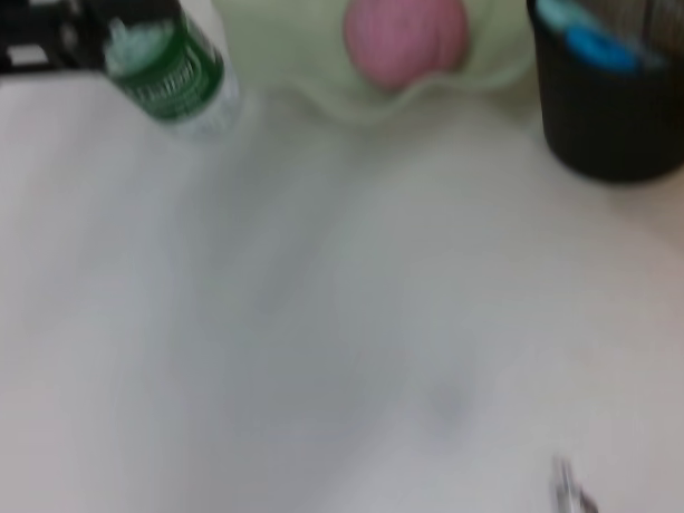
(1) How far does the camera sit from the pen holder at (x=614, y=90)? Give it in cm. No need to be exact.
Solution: 26 centimetres
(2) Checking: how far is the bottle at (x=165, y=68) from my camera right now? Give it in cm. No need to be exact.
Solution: 36 centimetres
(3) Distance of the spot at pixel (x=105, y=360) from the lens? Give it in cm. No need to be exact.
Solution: 39 centimetres
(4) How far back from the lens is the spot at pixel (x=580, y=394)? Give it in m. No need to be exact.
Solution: 0.30 metres
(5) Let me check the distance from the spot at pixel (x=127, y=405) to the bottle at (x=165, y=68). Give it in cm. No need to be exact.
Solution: 18 centimetres
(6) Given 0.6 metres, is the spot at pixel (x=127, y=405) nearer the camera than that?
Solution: yes
